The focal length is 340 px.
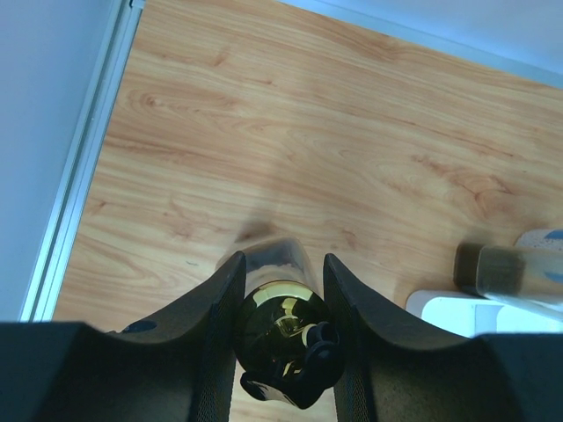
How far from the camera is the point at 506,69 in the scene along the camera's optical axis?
0.407 metres

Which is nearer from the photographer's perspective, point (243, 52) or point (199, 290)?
point (199, 290)

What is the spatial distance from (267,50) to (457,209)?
28.3 centimetres

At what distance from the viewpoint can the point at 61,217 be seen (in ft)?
1.300

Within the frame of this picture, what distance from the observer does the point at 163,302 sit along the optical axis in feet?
1.207

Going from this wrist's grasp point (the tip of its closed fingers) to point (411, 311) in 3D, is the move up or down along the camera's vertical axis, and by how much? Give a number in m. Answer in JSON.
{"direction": "down", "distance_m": 0.086}

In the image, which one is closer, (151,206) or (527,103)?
(151,206)

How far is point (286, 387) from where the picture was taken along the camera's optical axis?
0.098 meters

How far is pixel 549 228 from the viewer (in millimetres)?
401

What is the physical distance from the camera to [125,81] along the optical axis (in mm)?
372

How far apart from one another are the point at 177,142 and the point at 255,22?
0.533 feet

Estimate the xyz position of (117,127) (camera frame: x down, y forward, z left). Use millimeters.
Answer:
(-93, 370, 185)

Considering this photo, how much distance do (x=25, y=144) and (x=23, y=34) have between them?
0.326 ft

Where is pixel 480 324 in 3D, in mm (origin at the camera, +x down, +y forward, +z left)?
(124, 379, -216)

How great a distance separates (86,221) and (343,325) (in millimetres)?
361

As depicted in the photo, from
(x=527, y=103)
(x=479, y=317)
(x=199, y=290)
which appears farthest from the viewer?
(x=527, y=103)

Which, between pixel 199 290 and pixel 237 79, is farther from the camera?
pixel 237 79

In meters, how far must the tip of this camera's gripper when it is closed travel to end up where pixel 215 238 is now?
0.238

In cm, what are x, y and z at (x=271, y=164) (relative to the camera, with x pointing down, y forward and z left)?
(-5.4, 38.1, 1.8)

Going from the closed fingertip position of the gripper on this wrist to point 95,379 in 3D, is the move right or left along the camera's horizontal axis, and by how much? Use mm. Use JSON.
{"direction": "left", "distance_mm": 19}

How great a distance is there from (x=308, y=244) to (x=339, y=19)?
0.261 meters

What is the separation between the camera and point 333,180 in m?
0.385

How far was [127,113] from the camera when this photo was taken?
37.1 cm

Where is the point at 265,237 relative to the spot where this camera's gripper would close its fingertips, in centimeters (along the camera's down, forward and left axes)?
(0.6, 22.9, 2.3)

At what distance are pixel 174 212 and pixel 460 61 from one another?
372 millimetres

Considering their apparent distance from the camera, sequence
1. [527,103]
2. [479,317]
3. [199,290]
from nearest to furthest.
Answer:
[199,290] < [479,317] < [527,103]

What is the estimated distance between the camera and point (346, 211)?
38.5 cm
